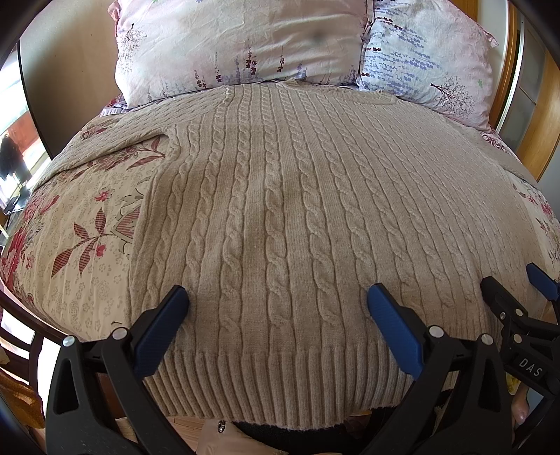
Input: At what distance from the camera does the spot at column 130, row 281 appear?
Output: The camera is 9.7 centimeters from the spot at column 130, row 281.
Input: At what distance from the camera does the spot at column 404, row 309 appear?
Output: The camera is 7.5 centimeters from the spot at column 404, row 309.
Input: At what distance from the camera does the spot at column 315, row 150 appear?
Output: The camera is 18.0 centimeters from the spot at column 315, row 150.
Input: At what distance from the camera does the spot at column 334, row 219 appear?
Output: The camera is 13.1 centimeters from the spot at column 334, row 219.
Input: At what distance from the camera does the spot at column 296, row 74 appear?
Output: The camera is 32.9 centimeters from the spot at column 296, row 74.
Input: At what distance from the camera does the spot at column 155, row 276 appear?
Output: The camera is 10.2 centimeters from the spot at column 155, row 276.
